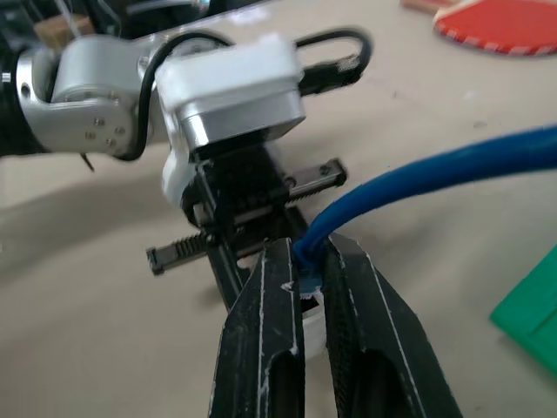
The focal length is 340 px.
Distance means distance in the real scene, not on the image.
Query: What's the length of the vector from the point at 522,370 to the point at 247,252?
Result: approximately 0.126 m
Query: Distance from camera: which is greater, the point at 413,190 or the point at 483,311?
Result: the point at 483,311
Query: Does the camera see the point at 247,252 at a greater distance than the point at 211,71? (Y/N)
Result: Y
Query: Identify the one closer to the camera: the point at 177,160 or the point at 44,249.
Result: the point at 177,160
